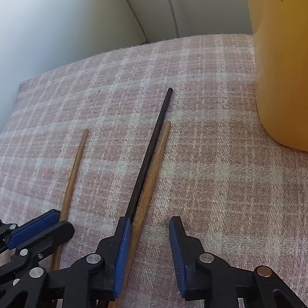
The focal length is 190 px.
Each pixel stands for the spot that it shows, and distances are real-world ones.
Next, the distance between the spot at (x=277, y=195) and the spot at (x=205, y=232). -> 5.3 cm
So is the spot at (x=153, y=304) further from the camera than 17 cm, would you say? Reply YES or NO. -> NO
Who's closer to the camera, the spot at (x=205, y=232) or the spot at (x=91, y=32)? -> the spot at (x=205, y=232)
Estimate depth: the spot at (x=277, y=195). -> 10.3 cm
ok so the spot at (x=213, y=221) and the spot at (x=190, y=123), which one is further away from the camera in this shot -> the spot at (x=190, y=123)
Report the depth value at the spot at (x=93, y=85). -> 22.2 cm
